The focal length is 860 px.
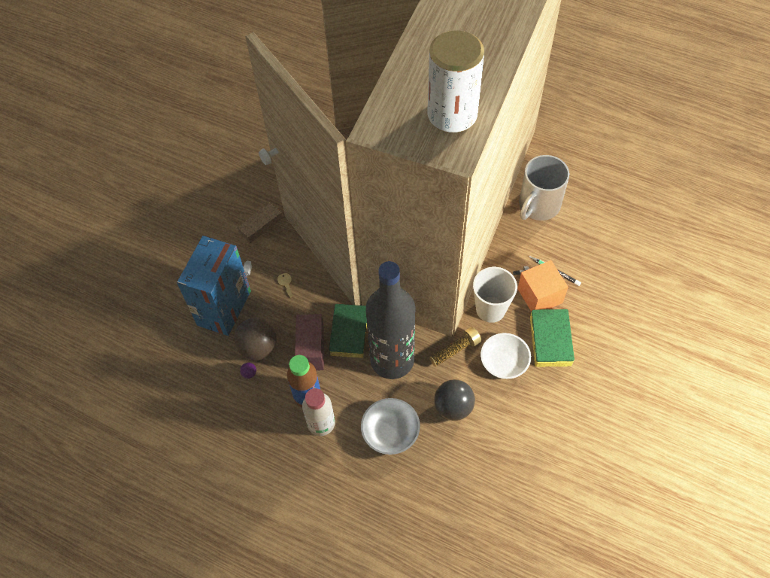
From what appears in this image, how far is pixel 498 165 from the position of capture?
1328 mm

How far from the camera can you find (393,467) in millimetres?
1388

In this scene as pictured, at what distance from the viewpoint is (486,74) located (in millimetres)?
1178

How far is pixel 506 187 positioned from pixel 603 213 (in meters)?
0.21

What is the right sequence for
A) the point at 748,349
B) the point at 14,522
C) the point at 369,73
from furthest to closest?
1. the point at 369,73
2. the point at 748,349
3. the point at 14,522

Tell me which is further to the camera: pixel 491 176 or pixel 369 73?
pixel 369 73

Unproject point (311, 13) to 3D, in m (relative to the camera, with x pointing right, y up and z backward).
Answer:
(-0.160, 0.602, -1.884)

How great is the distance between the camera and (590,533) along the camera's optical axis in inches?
52.38

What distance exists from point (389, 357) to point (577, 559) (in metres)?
0.42

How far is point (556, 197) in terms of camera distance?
155.2cm

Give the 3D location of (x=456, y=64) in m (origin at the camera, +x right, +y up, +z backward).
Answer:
(0.084, 0.267, -1.026)

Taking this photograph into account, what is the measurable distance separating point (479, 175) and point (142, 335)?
2.284ft

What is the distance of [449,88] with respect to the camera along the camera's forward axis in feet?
3.46

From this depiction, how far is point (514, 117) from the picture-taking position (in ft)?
4.35

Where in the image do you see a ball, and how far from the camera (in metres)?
[454,400], 1.373 metres

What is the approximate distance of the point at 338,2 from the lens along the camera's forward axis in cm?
144.2

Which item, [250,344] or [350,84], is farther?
[350,84]

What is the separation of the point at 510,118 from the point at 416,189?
0.22 meters
